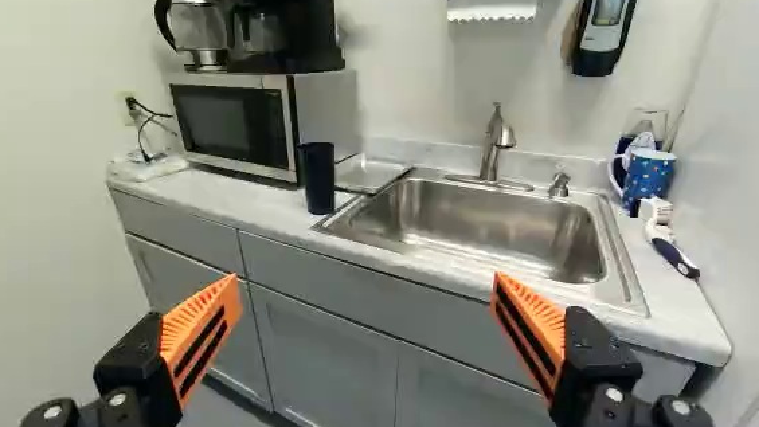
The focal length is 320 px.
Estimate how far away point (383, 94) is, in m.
1.081
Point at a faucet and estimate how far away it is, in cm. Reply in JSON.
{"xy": [499, 134], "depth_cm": 72.1}
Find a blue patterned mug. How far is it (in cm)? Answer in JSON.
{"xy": [650, 169], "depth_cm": 69.4}
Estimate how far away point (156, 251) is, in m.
0.975
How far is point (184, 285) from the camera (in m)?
0.968
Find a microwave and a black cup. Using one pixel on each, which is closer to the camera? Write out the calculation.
Microwave: at (245, 122), depth ~ 86.6 cm
Black cup: at (316, 155), depth ~ 69.7 cm
Comparison: 69.7 < 86.6
Answer: black cup
